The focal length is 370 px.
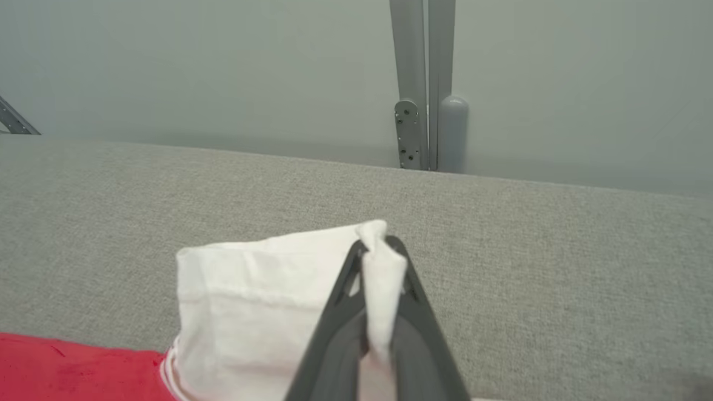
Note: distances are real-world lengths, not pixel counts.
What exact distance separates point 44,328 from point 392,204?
0.761 feet

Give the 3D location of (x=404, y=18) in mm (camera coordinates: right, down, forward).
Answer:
(57, -217, 445)

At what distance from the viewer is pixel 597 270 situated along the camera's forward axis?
0.204 metres

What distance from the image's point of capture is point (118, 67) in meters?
0.644

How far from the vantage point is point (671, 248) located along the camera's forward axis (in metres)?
0.210

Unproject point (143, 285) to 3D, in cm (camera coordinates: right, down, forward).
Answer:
(-13.5, 5.4, 22.7)

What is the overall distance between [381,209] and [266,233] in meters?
0.080

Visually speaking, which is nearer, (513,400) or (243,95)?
(513,400)

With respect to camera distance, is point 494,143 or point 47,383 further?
point 494,143

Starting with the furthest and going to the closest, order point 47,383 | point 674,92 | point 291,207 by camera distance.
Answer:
point 674,92 → point 291,207 → point 47,383

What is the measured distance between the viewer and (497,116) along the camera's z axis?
0.513 meters

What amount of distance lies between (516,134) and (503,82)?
0.088 meters

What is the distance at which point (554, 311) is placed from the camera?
18.9 cm

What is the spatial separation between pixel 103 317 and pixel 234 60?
0.449 meters

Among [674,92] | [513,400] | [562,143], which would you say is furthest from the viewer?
[562,143]

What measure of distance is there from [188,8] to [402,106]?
327 mm

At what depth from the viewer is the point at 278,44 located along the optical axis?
51.7 cm

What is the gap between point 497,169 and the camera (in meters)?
0.583

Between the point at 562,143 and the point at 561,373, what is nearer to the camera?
the point at 561,373

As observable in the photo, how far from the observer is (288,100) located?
1.947ft

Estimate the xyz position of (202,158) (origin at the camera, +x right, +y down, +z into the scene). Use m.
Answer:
(-0.134, -0.036, 0.320)

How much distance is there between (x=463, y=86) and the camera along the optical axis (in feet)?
1.625

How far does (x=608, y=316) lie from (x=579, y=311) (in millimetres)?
15
